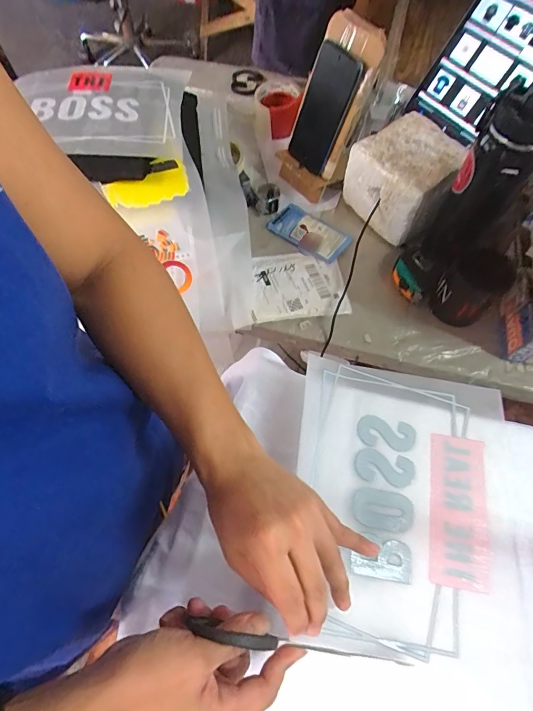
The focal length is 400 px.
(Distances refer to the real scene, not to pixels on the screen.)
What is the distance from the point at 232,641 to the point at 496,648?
22.9cm

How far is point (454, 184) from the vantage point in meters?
0.570

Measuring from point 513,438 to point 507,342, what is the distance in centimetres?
24.2

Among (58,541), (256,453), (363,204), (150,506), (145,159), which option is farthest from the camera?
(363,204)

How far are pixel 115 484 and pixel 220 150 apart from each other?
1.902 ft

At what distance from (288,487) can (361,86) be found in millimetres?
528

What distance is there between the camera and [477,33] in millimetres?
573

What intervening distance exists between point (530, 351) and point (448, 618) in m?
0.373

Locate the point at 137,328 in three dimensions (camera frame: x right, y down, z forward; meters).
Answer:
(-0.104, -0.021, 0.322)

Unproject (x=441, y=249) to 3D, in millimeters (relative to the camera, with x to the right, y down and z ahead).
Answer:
(266, -161, 608)

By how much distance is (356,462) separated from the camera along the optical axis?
39.3cm

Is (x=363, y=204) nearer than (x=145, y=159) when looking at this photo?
No

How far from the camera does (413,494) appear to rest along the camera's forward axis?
384mm

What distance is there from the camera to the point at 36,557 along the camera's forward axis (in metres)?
0.229

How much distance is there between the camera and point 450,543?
0.367 meters

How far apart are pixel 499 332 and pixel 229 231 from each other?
1.406 ft

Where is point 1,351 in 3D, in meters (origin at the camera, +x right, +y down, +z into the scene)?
(-0.129, -0.002, 0.195)

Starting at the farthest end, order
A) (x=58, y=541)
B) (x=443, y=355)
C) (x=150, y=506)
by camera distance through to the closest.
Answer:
(x=443, y=355), (x=150, y=506), (x=58, y=541)

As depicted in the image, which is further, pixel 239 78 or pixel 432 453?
pixel 239 78

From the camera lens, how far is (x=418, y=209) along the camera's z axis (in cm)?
60.2

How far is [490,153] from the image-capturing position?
19.72 inches

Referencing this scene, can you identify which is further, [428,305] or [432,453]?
[428,305]

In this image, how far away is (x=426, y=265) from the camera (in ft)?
2.006
